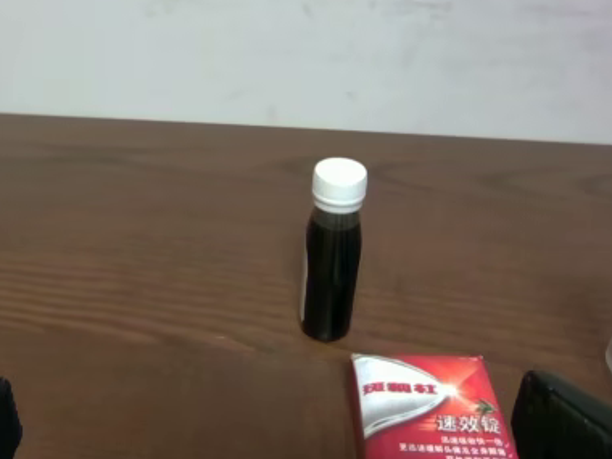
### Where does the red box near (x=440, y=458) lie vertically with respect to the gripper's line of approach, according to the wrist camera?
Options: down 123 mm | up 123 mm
down 123 mm

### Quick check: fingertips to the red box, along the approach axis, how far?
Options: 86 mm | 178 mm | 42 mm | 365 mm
86 mm

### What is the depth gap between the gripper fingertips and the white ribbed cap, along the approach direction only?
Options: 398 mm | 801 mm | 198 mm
198 mm

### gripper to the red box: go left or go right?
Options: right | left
right

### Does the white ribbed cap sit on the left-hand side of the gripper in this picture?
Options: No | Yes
No

